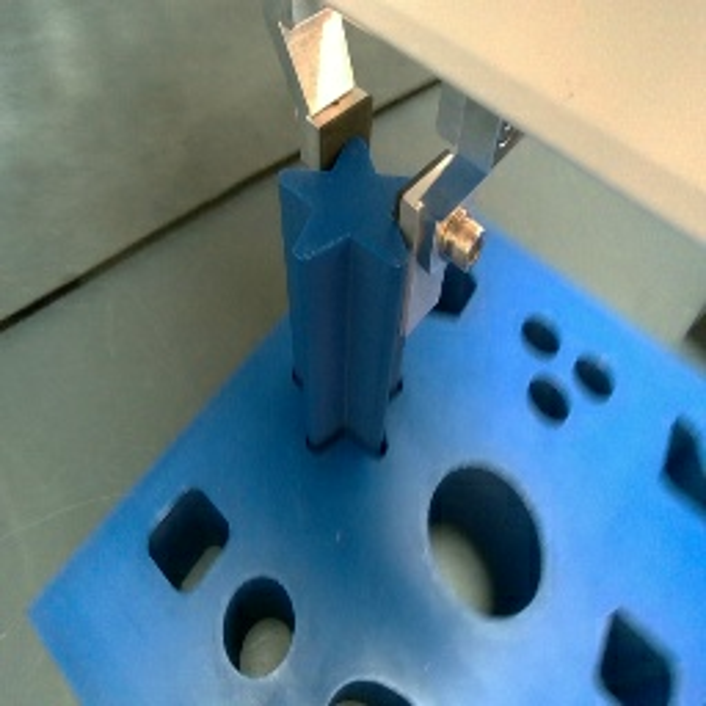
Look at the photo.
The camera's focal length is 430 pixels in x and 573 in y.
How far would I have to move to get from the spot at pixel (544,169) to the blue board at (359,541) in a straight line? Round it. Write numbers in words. thirty centimetres
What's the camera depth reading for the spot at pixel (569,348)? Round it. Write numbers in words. twenty centimetres
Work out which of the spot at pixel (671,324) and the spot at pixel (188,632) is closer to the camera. the spot at pixel (188,632)
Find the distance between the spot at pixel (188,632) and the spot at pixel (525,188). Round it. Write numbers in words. thirty-two centimetres
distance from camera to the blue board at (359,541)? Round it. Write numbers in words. fifteen centimetres
